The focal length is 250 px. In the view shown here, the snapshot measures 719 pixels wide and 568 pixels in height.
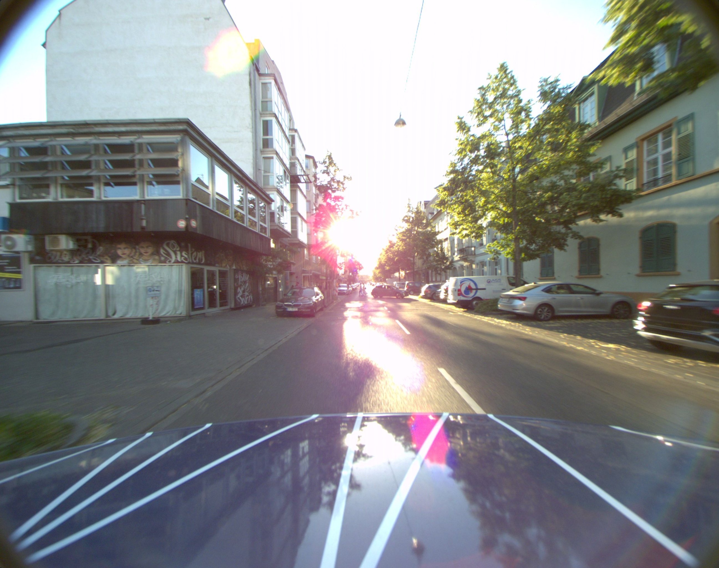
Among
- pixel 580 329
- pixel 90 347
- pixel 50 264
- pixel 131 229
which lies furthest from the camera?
pixel 50 264

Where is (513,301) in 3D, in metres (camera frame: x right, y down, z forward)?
(5.97, 0.57, 9.90)

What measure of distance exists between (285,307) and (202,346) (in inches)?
189

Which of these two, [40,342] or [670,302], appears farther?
[40,342]

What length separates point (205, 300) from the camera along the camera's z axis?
11.8m

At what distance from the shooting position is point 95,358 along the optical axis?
226 inches

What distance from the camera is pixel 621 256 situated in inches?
478

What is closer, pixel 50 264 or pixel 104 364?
pixel 104 364

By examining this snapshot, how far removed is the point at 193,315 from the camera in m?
11.0

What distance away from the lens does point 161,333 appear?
8.45 meters

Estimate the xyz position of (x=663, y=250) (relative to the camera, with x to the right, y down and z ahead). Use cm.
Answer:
(1265, -150, 1057)

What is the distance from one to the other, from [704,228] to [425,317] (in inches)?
412

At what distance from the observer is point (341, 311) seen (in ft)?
52.1

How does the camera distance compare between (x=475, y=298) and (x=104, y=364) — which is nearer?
(x=104, y=364)

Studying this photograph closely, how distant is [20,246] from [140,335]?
18.5ft

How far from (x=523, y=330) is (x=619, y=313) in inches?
148

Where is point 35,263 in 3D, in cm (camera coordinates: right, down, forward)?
(-1239, -90, 962)

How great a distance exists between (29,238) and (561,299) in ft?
65.4

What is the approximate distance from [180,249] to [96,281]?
3.40 metres

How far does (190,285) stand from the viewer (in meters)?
11.4

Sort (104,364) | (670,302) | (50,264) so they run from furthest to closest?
1. (50,264)
2. (104,364)
3. (670,302)

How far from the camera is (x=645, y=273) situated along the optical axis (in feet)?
36.5

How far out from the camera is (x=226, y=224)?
37.7 ft
